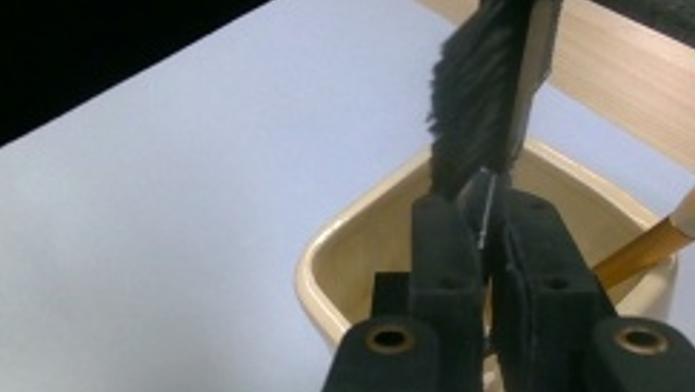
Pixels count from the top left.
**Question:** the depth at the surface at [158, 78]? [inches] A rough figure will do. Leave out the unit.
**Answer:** 18

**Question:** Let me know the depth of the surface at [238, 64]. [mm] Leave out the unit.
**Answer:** 446

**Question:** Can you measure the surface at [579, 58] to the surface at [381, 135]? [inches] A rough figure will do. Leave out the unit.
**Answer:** 6

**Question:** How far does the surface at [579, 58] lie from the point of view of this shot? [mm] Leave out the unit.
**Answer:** 388

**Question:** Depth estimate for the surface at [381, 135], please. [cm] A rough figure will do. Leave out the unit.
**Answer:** 36

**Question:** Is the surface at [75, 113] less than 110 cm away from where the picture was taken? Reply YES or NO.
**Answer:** YES

